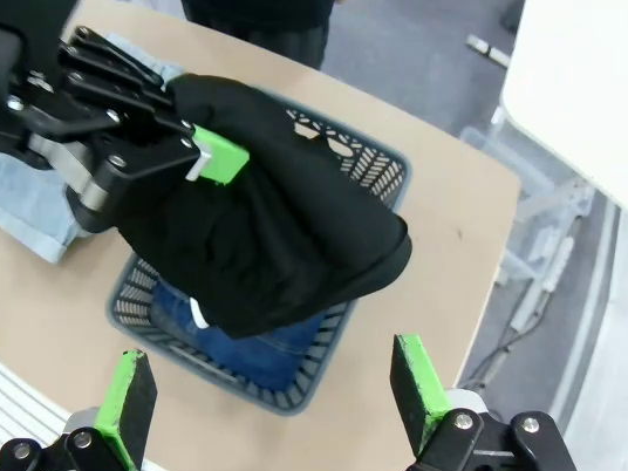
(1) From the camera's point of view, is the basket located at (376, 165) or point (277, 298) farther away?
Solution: the basket located at (376, 165)
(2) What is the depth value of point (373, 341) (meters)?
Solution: 0.532 m
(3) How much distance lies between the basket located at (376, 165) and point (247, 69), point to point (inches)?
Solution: 10.5 in
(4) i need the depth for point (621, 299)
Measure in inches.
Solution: 57.1 in
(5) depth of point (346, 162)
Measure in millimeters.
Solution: 520 mm
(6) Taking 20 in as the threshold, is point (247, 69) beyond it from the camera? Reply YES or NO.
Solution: YES
